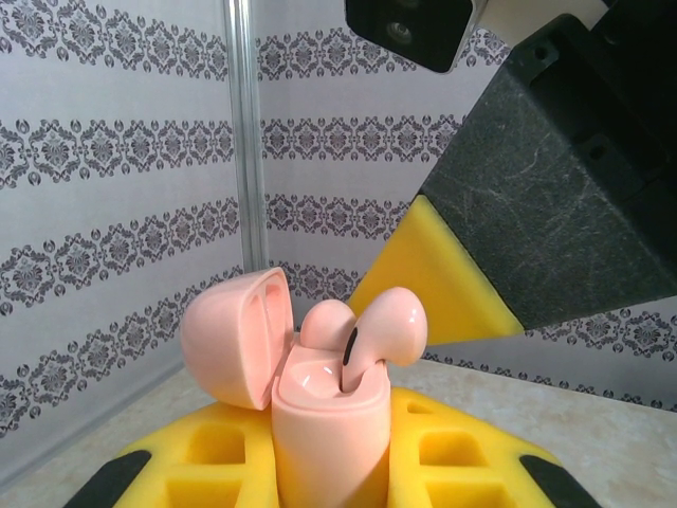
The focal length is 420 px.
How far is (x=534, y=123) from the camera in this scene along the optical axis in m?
0.083

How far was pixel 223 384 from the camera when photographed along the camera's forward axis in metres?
0.069

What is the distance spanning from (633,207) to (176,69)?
669 mm

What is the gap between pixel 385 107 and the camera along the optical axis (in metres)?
0.650

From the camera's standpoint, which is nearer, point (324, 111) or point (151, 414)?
point (151, 414)

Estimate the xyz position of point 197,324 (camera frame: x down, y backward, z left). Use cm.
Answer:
(1.1, -6.9, 2.2)

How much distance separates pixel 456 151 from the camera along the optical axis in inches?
3.39

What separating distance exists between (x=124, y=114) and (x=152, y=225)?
158 millimetres

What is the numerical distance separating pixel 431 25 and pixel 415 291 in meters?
0.080

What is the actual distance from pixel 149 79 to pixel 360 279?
45.8cm

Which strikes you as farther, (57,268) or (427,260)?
(57,268)

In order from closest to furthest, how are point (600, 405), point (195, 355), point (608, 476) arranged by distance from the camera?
point (195, 355) → point (608, 476) → point (600, 405)

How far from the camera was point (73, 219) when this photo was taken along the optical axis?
50.6 centimetres

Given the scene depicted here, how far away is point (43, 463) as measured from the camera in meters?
0.487

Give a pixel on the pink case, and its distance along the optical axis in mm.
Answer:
(328,439), 62 mm

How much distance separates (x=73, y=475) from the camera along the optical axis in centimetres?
44.8

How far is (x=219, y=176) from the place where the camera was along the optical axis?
2.406 feet

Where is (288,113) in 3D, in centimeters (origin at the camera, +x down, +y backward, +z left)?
(-25.1, -72.5, 7.5)
